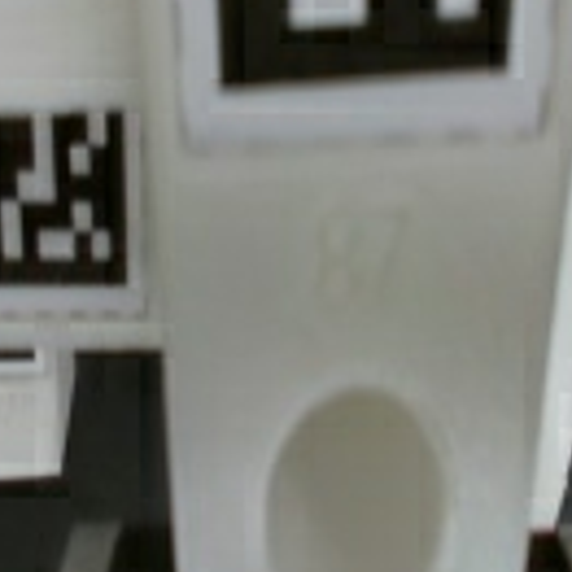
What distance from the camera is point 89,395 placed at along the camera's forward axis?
216 millimetres

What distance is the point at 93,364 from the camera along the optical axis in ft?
0.703

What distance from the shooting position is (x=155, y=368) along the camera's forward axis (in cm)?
21.7

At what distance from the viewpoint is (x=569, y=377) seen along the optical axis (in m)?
0.198

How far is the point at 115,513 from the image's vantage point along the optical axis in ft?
0.749

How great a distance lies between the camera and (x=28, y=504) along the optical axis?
0.736 ft
